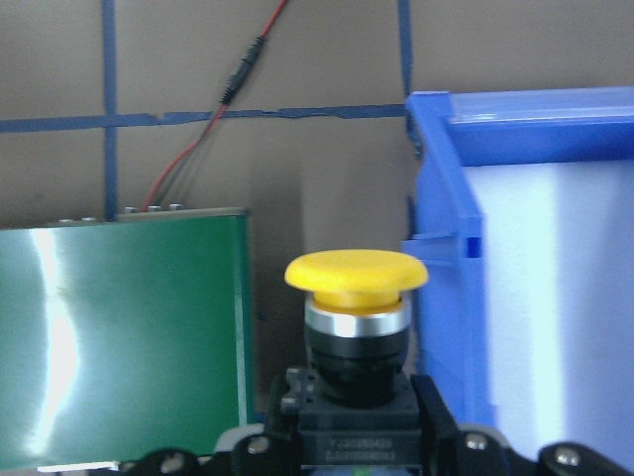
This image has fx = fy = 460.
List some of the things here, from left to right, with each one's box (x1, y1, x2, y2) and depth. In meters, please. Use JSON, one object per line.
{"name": "green board", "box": [0, 210, 252, 469], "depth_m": 0.290}
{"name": "blue plastic bin", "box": [403, 87, 634, 469], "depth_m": 0.345}

